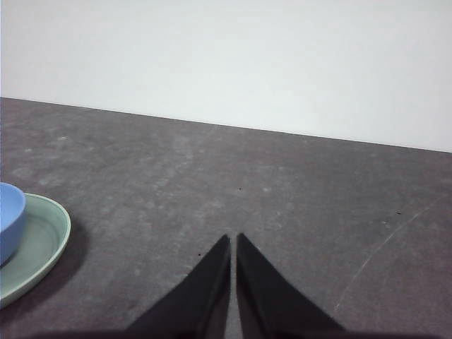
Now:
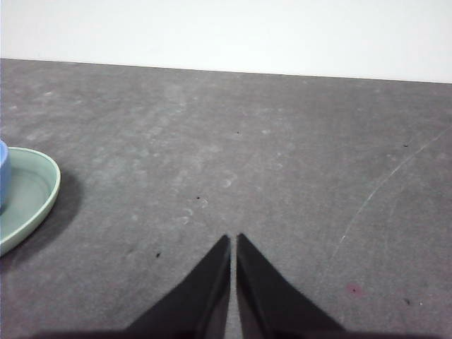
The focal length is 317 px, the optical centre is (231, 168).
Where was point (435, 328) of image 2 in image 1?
out of view
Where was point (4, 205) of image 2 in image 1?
[15, 250]
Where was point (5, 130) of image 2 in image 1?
[18, 173]
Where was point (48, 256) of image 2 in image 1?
[52, 307]
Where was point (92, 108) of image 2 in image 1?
[103, 155]
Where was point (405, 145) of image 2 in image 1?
[398, 212]
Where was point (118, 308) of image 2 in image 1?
out of view
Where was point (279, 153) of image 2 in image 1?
[278, 213]
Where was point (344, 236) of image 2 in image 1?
[338, 305]
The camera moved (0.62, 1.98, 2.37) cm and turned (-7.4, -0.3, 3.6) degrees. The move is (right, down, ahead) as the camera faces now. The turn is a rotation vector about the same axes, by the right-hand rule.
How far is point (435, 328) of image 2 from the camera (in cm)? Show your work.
In image 1: out of view, so can't triangulate
Estimated depth ≈ 22.0 cm
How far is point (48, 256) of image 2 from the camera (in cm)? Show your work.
In image 1: (52, 307)
Lens distortion: small
With the camera's turn undone = (52, 307) rotated by (7.4, 0.3, -3.6) degrees = (70, 270)
Parallax in x = 70 - 48 = 22 px
Pixels from centre = 70 - 231 = -161 px
Depth = (focal length * move right - pixels from centre * move ahead) / parallax = (317 * 0.62 - (-161) * 2.37) / 22 = (196.54 - (-381.57)) / 22 = 578.11 / 22 = 26.3 cm
